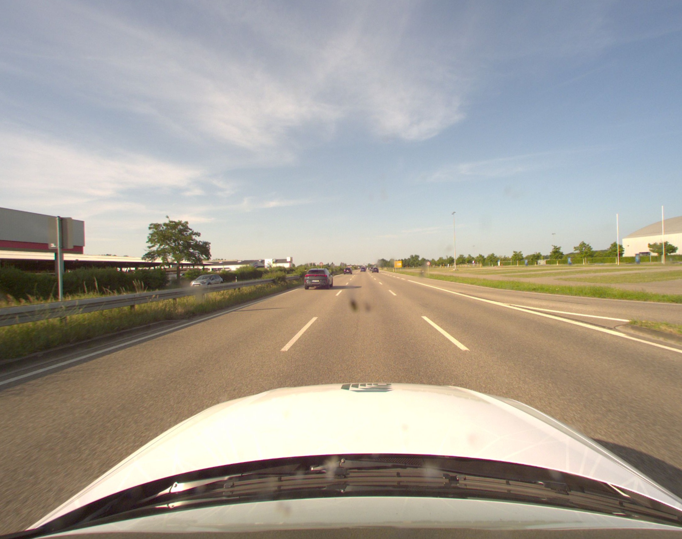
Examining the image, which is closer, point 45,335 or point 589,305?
point 45,335

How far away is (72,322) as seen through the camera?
273 inches

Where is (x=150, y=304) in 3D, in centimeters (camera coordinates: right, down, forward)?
(-604, 110, 1028)

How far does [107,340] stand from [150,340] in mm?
864

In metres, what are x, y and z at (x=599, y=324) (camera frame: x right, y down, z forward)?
(6.53, 1.36, 7.31)

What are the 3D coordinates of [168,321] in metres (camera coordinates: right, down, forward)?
(-4.85, 1.45, 9.08)

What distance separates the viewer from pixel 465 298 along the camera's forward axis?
14.8 meters

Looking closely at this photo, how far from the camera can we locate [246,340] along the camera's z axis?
6.95 metres

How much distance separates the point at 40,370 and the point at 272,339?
3.59 meters

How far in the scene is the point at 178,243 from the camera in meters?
49.5

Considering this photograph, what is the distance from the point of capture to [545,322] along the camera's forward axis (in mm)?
7830

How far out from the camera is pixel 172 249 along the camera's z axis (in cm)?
4999

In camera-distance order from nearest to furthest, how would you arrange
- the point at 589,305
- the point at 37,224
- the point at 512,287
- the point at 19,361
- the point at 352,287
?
the point at 19,361, the point at 589,305, the point at 512,287, the point at 352,287, the point at 37,224

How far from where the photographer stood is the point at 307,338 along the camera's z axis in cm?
680

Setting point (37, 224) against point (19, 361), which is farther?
point (37, 224)

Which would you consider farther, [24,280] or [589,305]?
[24,280]

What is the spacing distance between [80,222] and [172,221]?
1057cm

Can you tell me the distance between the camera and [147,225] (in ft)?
160

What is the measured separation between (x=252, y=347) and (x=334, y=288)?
60.3 feet

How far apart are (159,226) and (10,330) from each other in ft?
161

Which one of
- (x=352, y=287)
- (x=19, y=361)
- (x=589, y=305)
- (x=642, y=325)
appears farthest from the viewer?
(x=352, y=287)

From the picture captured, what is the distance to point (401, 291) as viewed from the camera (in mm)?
20072

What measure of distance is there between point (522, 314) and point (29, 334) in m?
11.8
